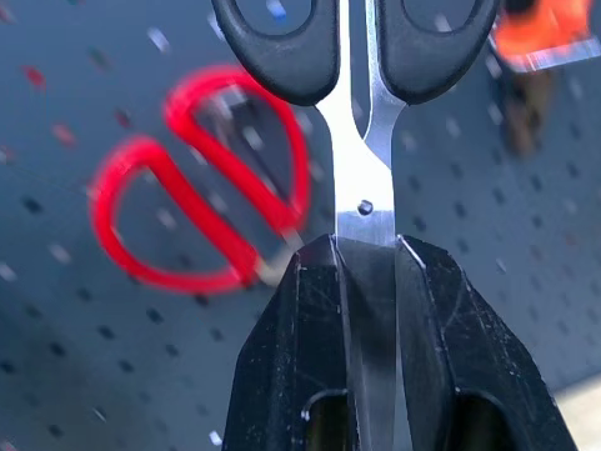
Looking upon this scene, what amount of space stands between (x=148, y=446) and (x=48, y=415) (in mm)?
59

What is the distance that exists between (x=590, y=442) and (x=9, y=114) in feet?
1.274

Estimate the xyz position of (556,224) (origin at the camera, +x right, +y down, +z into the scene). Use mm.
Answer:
(154, -1, 289)

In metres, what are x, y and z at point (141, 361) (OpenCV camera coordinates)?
(-0.085, 0.073, 0.269)

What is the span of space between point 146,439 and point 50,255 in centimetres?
12.9

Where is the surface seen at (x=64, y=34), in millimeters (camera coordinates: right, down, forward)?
(-94, -76, 200)

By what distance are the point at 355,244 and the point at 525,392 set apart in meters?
0.047

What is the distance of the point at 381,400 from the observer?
10.1 centimetres

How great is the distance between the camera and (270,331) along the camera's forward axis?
0.073 meters

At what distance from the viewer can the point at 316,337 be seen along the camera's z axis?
6.8 centimetres

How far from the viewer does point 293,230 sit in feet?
0.814

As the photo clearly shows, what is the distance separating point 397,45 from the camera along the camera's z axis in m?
0.095

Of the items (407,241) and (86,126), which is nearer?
(407,241)

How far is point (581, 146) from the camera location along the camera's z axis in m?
0.270

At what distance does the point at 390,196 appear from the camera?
101 mm

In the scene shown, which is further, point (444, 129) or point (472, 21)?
point (444, 129)

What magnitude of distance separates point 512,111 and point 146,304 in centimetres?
21.1

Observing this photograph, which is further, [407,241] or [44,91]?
[44,91]

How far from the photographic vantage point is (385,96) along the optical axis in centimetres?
9.8

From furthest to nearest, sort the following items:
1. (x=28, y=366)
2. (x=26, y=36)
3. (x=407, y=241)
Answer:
(x=28, y=366) → (x=26, y=36) → (x=407, y=241)

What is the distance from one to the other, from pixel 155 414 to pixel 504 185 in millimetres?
236

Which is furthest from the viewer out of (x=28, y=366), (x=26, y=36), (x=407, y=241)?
(x=28, y=366)

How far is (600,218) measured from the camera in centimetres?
29.5
